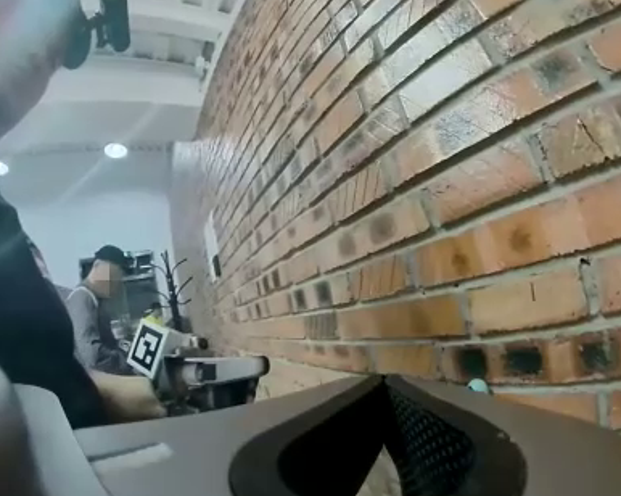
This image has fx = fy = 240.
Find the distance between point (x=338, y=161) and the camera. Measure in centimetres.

36.6 centimetres

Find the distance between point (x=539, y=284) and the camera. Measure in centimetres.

14.6 centimetres

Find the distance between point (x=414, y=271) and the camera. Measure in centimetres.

26.5 centimetres

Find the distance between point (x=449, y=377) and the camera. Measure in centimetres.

23.1 centimetres

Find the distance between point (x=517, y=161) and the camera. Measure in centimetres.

15.5 centimetres

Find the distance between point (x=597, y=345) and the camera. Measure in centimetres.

9.9 centimetres

